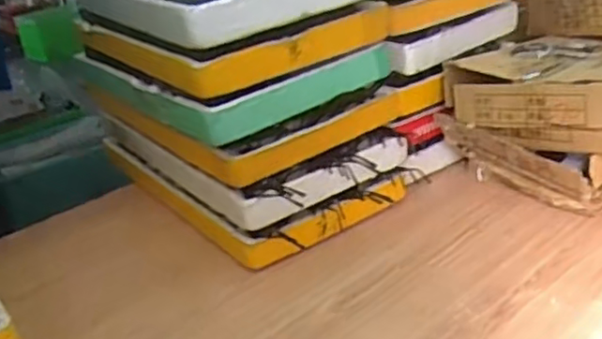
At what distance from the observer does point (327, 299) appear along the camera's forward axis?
102.5cm

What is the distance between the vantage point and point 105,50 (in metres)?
1.424

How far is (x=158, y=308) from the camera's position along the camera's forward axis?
1.042 metres

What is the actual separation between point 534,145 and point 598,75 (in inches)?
6.54

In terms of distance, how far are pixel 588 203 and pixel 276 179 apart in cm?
54.9

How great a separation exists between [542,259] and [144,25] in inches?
30.70

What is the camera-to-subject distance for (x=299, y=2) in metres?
1.017

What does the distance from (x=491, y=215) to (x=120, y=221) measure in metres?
0.730

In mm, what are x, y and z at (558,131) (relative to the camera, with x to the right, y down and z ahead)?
(444, -66, 1112)

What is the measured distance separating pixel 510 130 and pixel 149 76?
0.679m

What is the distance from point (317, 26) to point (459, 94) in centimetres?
33.1

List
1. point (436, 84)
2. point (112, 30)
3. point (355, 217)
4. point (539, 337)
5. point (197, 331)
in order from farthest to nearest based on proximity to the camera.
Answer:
point (112, 30), point (436, 84), point (355, 217), point (197, 331), point (539, 337)

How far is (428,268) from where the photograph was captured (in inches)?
41.93

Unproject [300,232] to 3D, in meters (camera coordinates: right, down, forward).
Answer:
(-0.001, 0.111, 1.129)

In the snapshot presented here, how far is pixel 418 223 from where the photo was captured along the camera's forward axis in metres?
1.192

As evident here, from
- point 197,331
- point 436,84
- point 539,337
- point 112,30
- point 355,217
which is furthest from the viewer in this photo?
point 112,30

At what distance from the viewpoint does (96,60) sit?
1479mm

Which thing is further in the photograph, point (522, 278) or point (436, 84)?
point (436, 84)

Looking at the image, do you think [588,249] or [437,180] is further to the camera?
[437,180]

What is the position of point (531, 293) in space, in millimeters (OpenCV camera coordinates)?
(342, 184, 957)

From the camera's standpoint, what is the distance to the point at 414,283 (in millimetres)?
1032

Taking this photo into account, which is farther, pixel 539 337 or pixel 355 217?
pixel 355 217

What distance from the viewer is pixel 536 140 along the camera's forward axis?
3.779 feet
